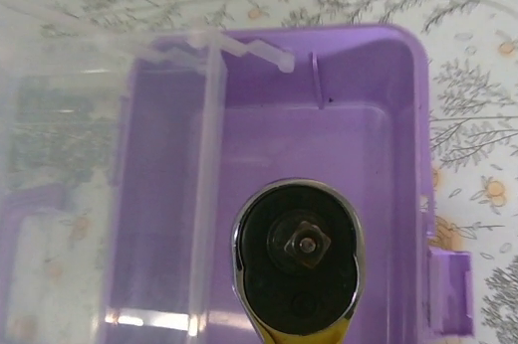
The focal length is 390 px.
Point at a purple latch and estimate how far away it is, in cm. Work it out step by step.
Position in the image: (449, 266)
Edges: (449, 251), (451, 335)
Size in the image = √((451 − 449)² + (335 − 251)²) = 84 px
True size ≈ 4.7 cm
Distance from the camera = focal length × true size / size in the image = 390 × 4.7 / 84 = 21.8 cm
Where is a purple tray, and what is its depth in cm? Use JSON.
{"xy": [341, 122], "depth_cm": 26.1}
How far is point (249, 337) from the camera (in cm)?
24.5
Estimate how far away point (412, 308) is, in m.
0.17
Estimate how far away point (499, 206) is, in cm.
24.1
